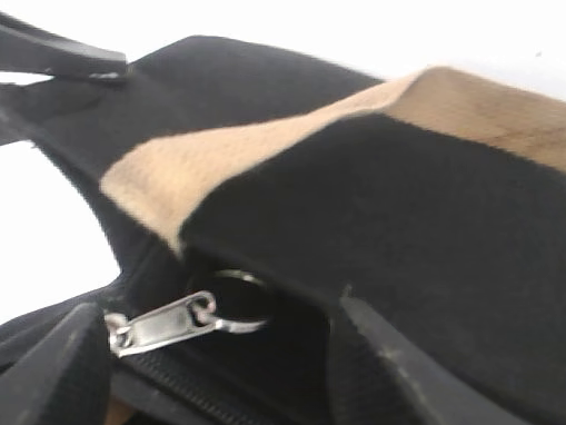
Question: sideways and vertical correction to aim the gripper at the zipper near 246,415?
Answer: right by 1 cm and down by 2 cm

